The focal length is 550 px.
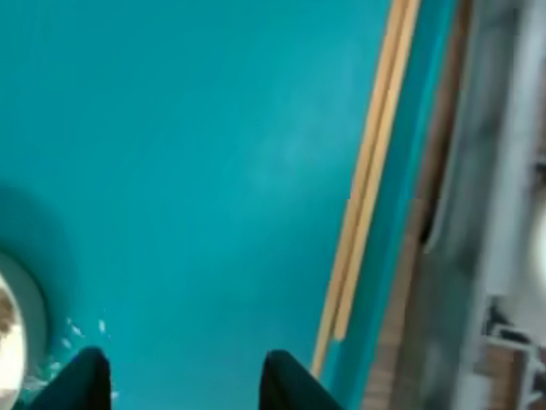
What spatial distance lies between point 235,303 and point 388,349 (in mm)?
85

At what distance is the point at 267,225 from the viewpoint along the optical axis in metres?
0.315

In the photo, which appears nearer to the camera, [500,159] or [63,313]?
[500,159]

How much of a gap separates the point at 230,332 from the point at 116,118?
143 mm

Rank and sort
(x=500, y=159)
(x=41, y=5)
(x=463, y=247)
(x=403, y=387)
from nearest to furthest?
(x=500, y=159), (x=463, y=247), (x=403, y=387), (x=41, y=5)

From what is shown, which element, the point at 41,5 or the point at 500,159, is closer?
the point at 500,159

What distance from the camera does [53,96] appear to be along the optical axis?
0.325 m

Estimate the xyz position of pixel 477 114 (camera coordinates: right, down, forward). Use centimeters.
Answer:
(8.5, -3.9, 24.8)

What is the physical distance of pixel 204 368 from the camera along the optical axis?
32.5 centimetres

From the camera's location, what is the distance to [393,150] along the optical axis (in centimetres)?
30.1

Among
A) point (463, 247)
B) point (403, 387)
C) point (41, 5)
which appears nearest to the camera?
point (463, 247)

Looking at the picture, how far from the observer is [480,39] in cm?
25.5

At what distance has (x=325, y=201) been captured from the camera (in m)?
0.311

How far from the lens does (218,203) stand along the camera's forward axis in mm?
317

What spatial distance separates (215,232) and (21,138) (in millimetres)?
138

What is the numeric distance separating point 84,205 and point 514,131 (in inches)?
9.21

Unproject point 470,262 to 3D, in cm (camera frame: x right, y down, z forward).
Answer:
(7.5, 2.2, 23.2)

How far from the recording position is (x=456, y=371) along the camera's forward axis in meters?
0.224

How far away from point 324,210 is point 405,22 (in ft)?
0.351

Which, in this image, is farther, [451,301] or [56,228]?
[56,228]

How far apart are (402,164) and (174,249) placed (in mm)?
134

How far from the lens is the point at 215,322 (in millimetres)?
322

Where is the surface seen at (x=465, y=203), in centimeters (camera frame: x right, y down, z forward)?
(7.9, -0.1, 24.9)
